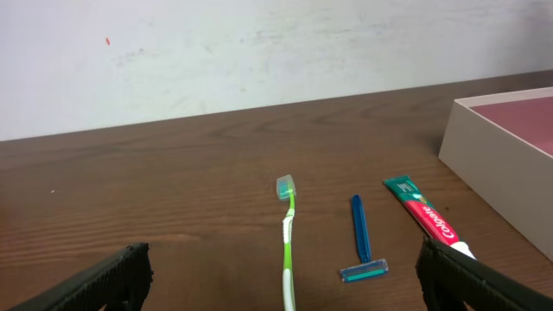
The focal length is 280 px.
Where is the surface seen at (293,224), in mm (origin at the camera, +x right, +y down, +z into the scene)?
(17, 80, 329)

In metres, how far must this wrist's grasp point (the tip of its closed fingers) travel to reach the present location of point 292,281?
0.189

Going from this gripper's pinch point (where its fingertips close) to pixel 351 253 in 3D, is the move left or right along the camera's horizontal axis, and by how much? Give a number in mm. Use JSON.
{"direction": "right", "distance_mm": 76}

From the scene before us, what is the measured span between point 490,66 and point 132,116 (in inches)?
32.13

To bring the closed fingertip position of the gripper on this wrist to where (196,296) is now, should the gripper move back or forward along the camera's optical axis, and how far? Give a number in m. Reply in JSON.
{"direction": "forward", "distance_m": 0.166}

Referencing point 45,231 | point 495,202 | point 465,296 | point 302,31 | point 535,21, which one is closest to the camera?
point 465,296

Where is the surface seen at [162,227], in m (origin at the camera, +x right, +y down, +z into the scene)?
(-0.141, 0.087, 0.340)

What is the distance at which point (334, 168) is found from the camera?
1.350ft

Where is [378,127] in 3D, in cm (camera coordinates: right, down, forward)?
(18.0, -5.1, 50.3)

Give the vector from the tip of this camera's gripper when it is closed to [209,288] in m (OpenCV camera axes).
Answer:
(-0.065, 0.093, 0.172)

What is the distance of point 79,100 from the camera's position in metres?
0.557

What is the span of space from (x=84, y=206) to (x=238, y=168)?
0.219m

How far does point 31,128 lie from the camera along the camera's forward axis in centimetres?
57.3

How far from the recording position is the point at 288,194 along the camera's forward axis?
1.180ft

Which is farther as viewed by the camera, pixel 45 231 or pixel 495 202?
pixel 45 231

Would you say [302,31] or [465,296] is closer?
[465,296]

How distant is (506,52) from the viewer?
0.637 metres

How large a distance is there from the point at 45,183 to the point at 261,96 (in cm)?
41.1

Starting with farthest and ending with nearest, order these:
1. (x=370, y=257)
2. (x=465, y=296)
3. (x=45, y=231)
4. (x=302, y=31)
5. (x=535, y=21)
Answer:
1. (x=535, y=21)
2. (x=302, y=31)
3. (x=45, y=231)
4. (x=370, y=257)
5. (x=465, y=296)

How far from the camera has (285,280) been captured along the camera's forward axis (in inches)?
10.33

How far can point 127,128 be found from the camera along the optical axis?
1.913 feet

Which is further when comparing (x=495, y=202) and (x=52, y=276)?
(x=495, y=202)

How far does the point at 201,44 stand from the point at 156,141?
0.202m

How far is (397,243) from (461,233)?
7.1 cm

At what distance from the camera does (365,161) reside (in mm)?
420

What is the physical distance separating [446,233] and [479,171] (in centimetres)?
11.4

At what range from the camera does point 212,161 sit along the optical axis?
17.85 inches
